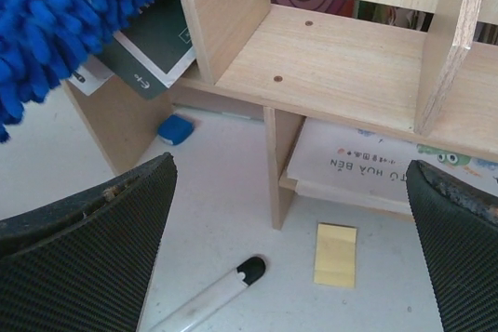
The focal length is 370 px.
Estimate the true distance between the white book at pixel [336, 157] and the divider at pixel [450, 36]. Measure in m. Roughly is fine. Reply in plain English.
Straight-line distance, the white book at pixel [336, 157] to the divider at pixel [450, 36]: 0.20 meters.
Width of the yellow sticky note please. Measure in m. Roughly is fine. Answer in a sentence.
The yellow sticky note has a width of 0.05 meters.
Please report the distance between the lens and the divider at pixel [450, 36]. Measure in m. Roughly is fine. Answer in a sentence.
The camera sees the divider at pixel [450, 36] at a depth of 0.24 meters.
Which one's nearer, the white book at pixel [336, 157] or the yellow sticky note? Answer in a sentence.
Checking the white book at pixel [336, 157] against the yellow sticky note, the one with less depth is the white book.
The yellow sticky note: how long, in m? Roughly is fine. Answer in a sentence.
Measured along its longest side, the yellow sticky note is about 0.07 meters.
